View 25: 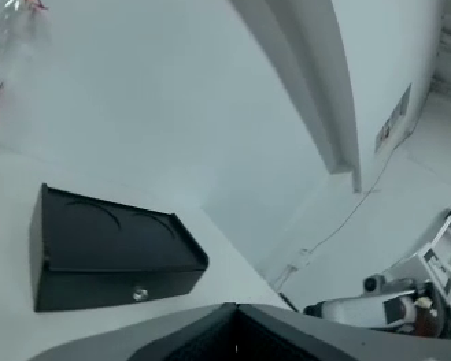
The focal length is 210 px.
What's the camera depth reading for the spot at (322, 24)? 471 mm.
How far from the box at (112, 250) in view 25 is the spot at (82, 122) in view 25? 331 mm.
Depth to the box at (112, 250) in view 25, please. 224 mm.
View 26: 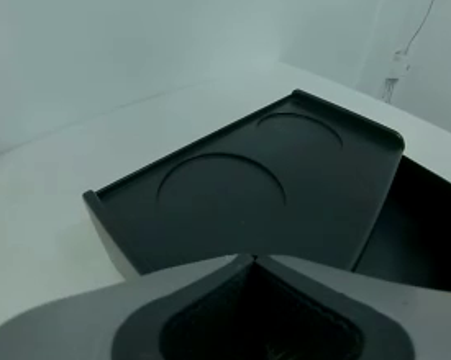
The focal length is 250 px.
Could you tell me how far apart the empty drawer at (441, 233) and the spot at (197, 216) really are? 267 mm.
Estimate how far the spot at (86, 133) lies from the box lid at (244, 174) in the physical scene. 251 mm.
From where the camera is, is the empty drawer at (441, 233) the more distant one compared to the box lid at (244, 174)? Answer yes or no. Yes.
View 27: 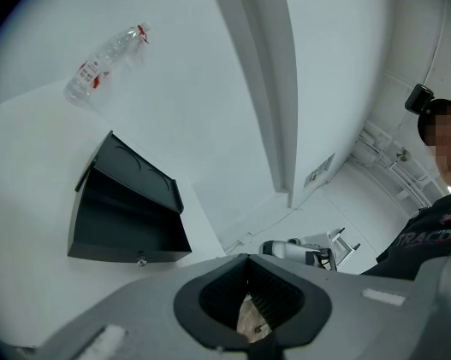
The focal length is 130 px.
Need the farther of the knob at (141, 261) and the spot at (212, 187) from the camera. The spot at (212, 187).
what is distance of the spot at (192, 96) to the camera 480 mm.
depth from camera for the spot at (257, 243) 1750 mm.
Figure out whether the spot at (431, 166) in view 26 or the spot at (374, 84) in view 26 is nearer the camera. The spot at (431, 166) in view 26.
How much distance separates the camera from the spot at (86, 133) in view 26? 311 mm.
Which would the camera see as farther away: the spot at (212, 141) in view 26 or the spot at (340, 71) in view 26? The spot at (340, 71) in view 26.
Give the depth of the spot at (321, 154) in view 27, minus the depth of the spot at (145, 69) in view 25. 559 mm.
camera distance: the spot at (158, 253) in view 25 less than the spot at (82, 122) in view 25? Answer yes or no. Yes.
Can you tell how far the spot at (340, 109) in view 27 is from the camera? 665 mm.
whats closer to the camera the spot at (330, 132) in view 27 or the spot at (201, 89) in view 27 The spot at (201, 89) in view 27.
